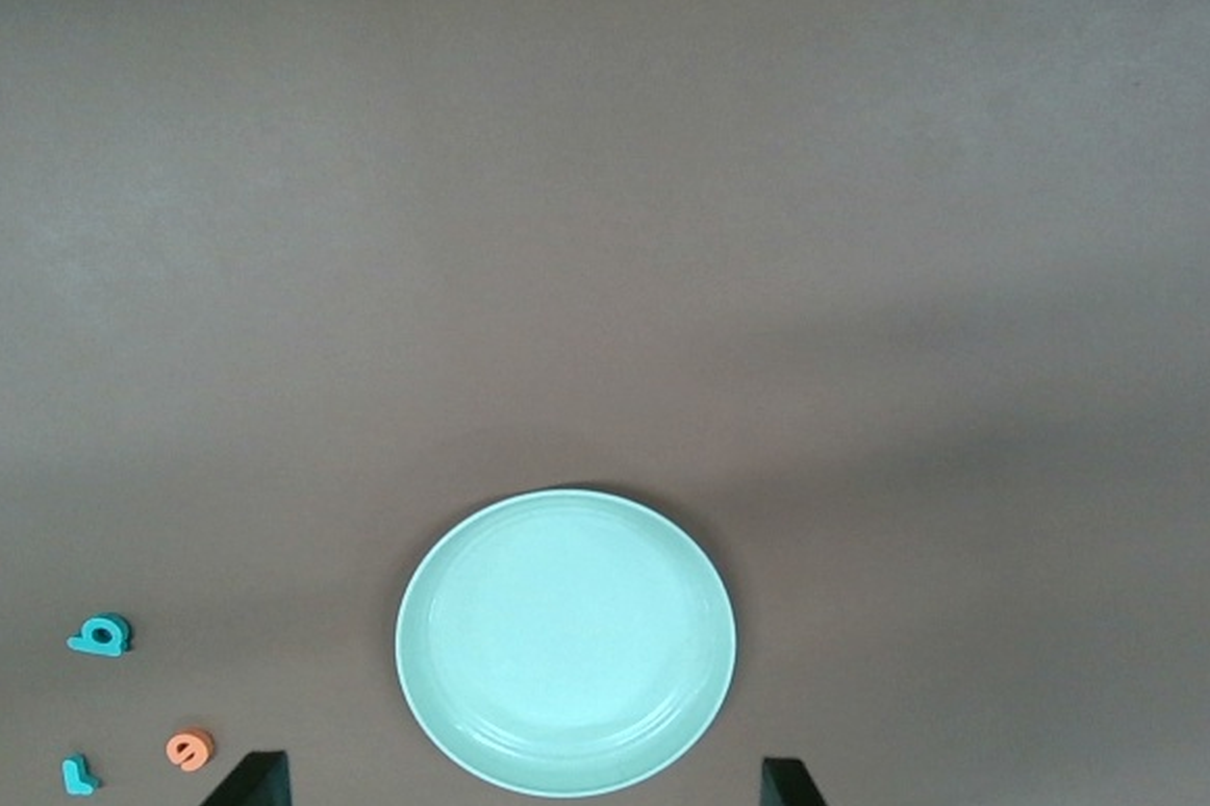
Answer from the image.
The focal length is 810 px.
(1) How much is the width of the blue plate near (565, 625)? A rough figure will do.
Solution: 0.20 metres
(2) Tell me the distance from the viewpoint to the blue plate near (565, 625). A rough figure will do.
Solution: 0.49 metres
